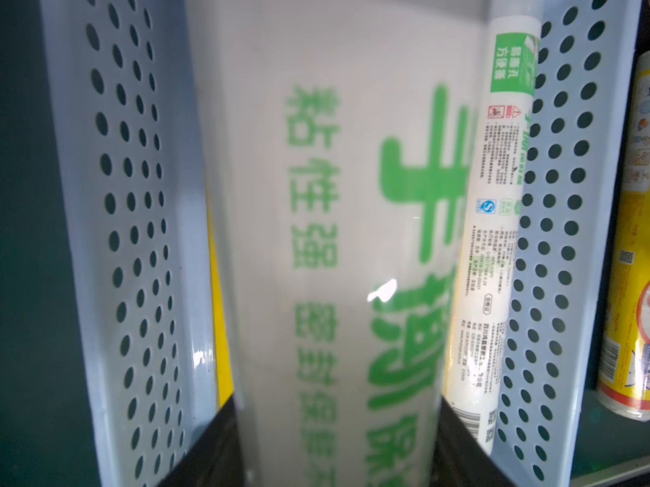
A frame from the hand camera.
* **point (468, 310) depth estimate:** 0.181 m
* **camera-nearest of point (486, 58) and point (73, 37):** Point (73, 37)
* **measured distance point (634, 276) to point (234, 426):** 0.332 m
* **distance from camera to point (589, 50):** 0.140 m
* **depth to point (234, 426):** 0.073 m
